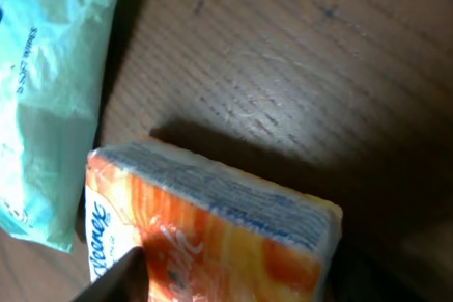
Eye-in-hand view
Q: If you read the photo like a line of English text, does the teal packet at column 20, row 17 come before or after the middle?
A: before
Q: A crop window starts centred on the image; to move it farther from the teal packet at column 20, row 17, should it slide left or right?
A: right
